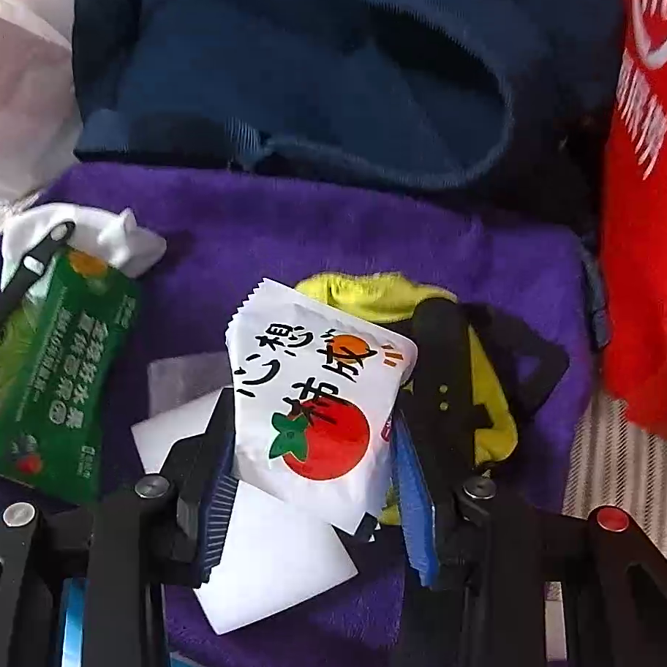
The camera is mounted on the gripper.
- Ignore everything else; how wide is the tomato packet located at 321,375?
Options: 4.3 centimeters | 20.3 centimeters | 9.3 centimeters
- 4.3 centimeters
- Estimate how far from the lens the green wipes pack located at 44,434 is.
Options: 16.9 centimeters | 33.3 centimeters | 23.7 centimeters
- 16.9 centimeters
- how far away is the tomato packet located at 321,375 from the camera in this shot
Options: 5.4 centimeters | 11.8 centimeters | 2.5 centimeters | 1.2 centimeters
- 11.8 centimeters
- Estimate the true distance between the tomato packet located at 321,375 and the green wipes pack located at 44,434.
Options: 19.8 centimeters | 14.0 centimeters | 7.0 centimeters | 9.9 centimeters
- 14.0 centimeters
